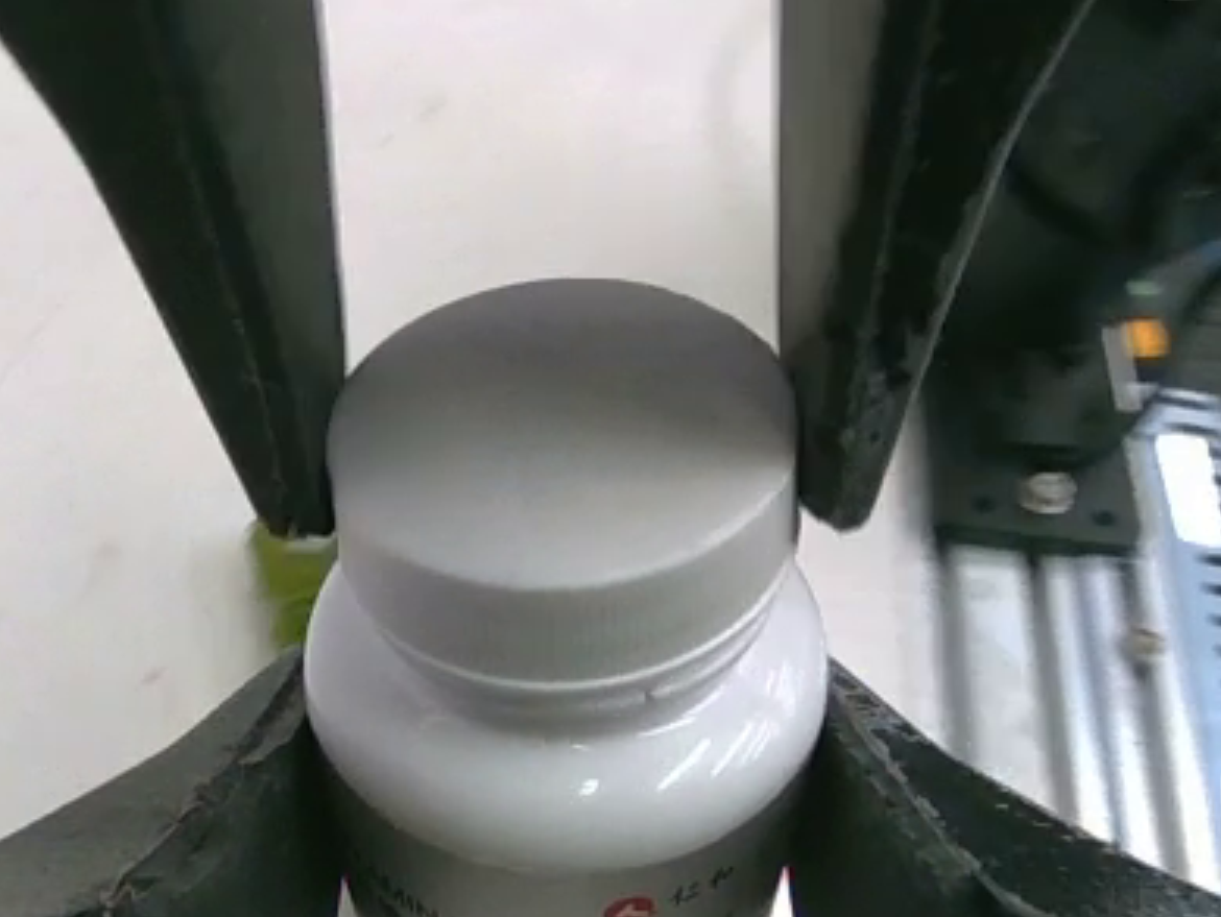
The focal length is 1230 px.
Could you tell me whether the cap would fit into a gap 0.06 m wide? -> yes
